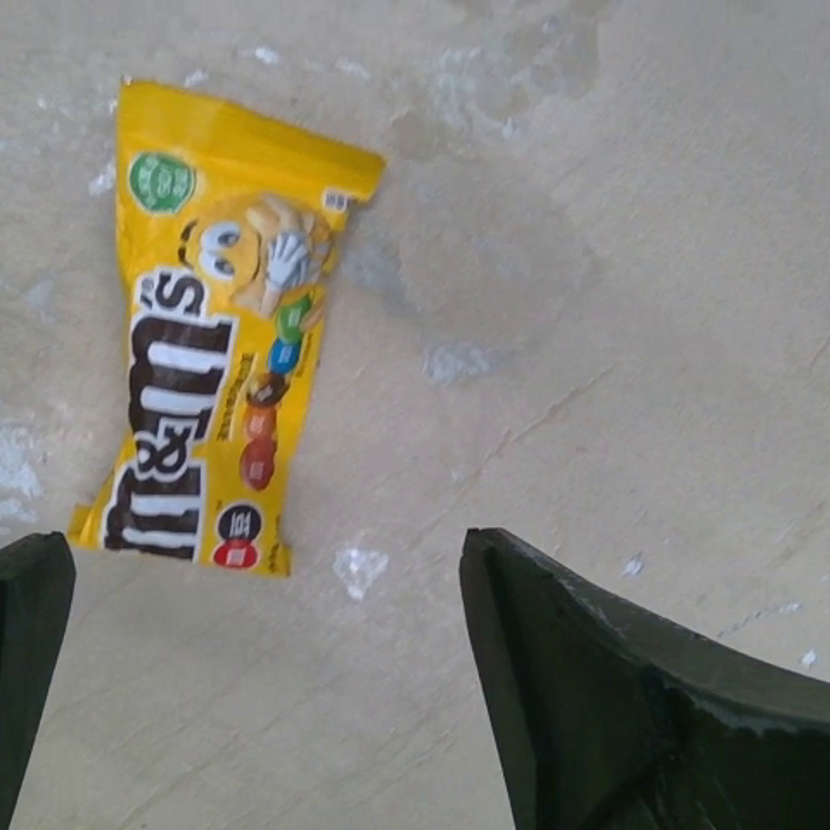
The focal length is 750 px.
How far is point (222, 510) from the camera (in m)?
0.199
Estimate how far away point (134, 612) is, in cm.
23.2
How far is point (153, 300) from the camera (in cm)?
18.2
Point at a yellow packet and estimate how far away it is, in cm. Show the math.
Pixel: (242, 189)
Edge pixels: (167, 555), (255, 114)
Size in the image = √((255 - 167)² + (555 - 114)²) = 450 px
Real size ≈ 11.5 cm
Depth = focal length · real size / size in the image = 750 · 11.5 / 450 = 19.2 cm
